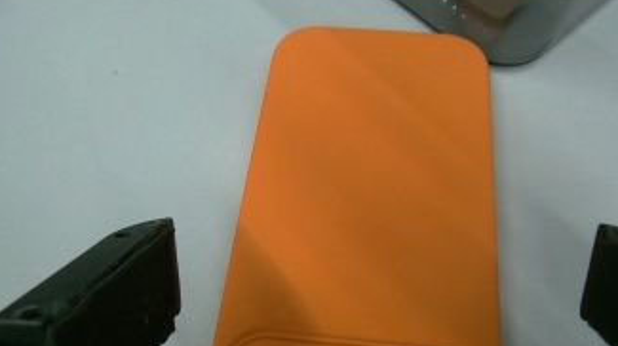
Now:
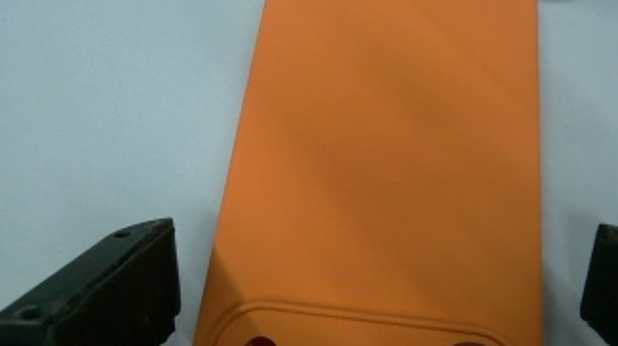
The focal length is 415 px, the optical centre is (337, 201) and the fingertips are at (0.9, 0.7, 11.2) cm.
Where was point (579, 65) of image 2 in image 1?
[530, 126]
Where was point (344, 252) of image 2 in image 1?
[335, 284]
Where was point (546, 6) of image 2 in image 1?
[500, 78]
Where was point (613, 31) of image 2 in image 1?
[558, 97]
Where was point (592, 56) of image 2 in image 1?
[541, 118]
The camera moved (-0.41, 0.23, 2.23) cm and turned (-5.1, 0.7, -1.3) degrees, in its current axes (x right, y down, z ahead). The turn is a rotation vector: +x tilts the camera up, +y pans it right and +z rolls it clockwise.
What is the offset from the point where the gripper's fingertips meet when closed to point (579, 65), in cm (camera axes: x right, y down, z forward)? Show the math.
In image 1: (530, 126)
Lens distortion: small
Without the rotation = (530, 126) rotated by (5.1, -0.7, 1.3) degrees = (530, 92)
Disparity in x = 530 - 579 = -49 px
Pixels from centre = 530 - 337 = 193 px
Depth = (focal length · move right - pixels from centre · move ahead) / disparity = (415 · (-0.41) - 193 · 2.23) / (-49) = (-170.15 - 430.39) / (-49) = -600.54 / (-49) = 12.3 cm
Right of the camera = (x - centre x) · depth / focal length = (579 - 337) · 12.3 / 415 = 7.2 cm
Down from the camera = (y - centre y) · depth / focal length = (65 - 201) · 12.3 / 415 = -4.0 cm
Offset = (right, down, depth) - fingertips = (7.2, -4.0, 12.3) - (0.9, 0.7, 11.2) = (6.3, -4.7, 1.1) cm
Between the fingers? no
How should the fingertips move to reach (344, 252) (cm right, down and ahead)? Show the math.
In image 1: (335, 284)
Lens distortion: small
Without the rotation = (335, 284) rotated by (5.1, -0.7, 1.3) degrees = (329, 246)
Disparity in x = 329 - 344 = -15 px
Pixels from centre = 329 - 337 = -8 px
Depth = (focal length · move right - pixels from centre · move ahead) / disparity = (415 · (-0.41) - (-8) · 2.23) / (-15) = (-170.15 - (-17.84)) / (-15) = -152.31 / (-15) = 10.2 cm
Right of the camera = (x - centre x) · depth / focal length = (344 - 337) · 10.2 / 415 = 0.2 cm
Down from the camera = (y - centre y) · depth / focal length = (252 - 201) · 10.2 / 415 = 1.3 cm
Offset = (right, down, depth) - fingertips = (0.2, 1.3, 10.2) - (0.9, 0.7, 11.2) = (-0.7, 0.6, -1.0) cm
Between the fingers? yes
